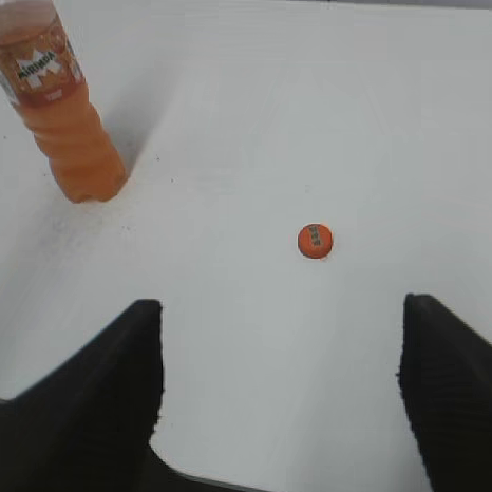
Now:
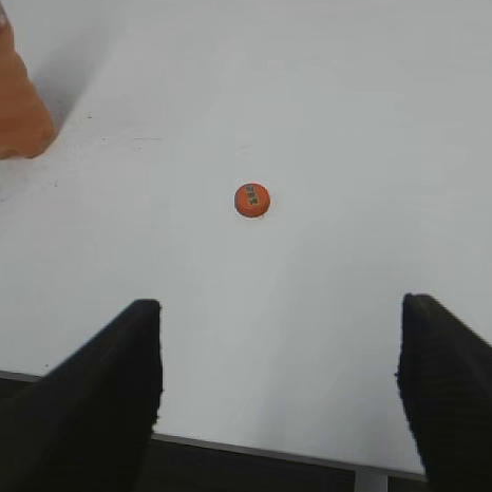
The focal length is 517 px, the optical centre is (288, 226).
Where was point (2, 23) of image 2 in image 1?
[78, 79]
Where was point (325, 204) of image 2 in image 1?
[389, 244]
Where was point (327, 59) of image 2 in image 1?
[389, 90]
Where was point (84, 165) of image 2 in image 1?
[153, 207]
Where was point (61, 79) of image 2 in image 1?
[131, 121]
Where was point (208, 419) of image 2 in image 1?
[275, 472]
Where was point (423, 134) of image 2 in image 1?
out of view
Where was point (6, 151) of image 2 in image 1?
[82, 196]
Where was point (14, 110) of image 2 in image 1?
[89, 158]
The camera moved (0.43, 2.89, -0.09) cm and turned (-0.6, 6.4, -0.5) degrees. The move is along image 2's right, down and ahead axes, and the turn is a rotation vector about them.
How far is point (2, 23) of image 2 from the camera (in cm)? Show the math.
Match in image 1: (78, 79)
Lens distortion: small
Corrected for the turn = (78, 79) rotated by (0.6, -6.4, 0.5) degrees = (8, 63)
Shift in y = 63 - 23 = 40 px
Pixels from centre = 63 - 226 = -163 px
Depth = (focal length · move down - pixels from centre · move ahead) / shift = (517 · 2.89 - (-163) · (-0.09)) / 40 = (1494.13 - 14.67) / 40 = 1479.46 / 40 = 37.0 cm
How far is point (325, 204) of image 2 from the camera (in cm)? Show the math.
Match in image 1: (389, 244)
Lens distortion: small
Corrected for the turn = (389, 244) rotated by (0.6, -6.4, 0.5) degrees = (330, 239)
Shift in y = 239 - 204 = 35 px
Pixels from centre = 239 - 226 = 13 px
Depth = (focal length · move down - pixels from centre · move ahead) / shift = (517 · 2.89 - 13 · (-0.09)) / 35 = (1494.13 - (-1.17)) / 35 = 1495.3 / 35 = 42.7 cm
